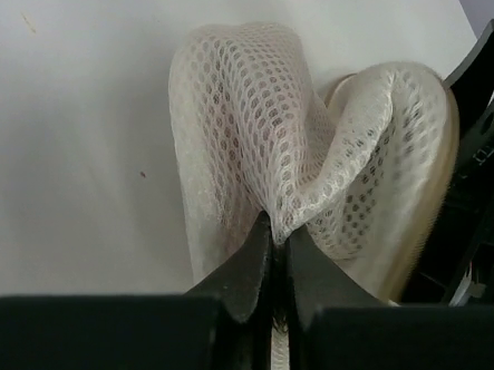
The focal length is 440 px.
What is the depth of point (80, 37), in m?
0.238
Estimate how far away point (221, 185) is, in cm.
14.9
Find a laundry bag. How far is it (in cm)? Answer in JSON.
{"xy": [254, 119], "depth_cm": 13.7}
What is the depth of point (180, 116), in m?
0.158
